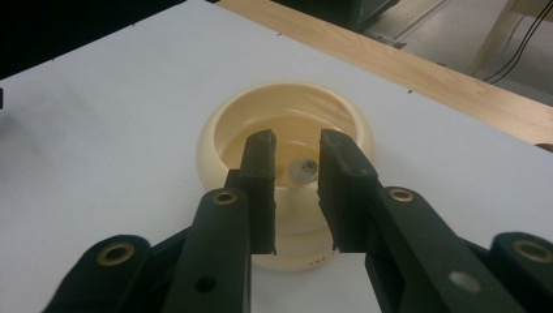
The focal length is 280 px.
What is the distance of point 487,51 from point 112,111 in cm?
153.4

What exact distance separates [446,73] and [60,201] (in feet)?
1.51

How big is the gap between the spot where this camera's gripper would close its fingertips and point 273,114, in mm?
97

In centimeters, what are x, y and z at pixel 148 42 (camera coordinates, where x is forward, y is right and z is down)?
(41.7, -18.9, -16.9)

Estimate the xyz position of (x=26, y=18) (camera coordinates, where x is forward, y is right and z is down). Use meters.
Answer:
(0.493, -0.435, -0.240)

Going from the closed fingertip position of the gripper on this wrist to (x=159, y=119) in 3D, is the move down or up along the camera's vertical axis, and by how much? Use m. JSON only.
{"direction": "up", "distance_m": 0.047}

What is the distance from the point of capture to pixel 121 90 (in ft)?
1.14

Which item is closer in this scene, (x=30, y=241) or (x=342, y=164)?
(x=342, y=164)

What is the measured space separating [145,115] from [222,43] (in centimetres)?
16.0

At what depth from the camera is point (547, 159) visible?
258 millimetres

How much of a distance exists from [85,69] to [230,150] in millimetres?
315

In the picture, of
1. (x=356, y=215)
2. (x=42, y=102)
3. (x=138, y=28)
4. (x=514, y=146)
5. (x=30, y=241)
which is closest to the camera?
(x=356, y=215)

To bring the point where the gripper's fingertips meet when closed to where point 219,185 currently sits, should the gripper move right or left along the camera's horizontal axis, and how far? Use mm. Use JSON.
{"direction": "left", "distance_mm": 38}

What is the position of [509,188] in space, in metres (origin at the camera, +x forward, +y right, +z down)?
(0.241, 0.200, 0.028)

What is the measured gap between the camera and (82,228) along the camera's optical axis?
0.768 ft

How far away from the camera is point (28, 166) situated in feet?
0.91

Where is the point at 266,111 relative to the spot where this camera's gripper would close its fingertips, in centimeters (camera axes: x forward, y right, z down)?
(8.7, -1.5, -3.8)

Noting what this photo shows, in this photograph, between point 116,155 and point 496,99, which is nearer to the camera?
point 116,155

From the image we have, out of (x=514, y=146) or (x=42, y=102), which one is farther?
(x=42, y=102)

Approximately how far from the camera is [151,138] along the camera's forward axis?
295 mm

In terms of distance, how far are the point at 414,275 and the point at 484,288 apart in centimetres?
1.1

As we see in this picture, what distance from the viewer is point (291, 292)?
0.20 m

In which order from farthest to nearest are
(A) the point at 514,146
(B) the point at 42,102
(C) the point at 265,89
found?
(B) the point at 42,102, (A) the point at 514,146, (C) the point at 265,89

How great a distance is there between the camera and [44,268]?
0.21 meters

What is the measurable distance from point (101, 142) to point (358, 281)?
278 millimetres

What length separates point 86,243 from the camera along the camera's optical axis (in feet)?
0.74

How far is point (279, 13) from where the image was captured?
0.49m
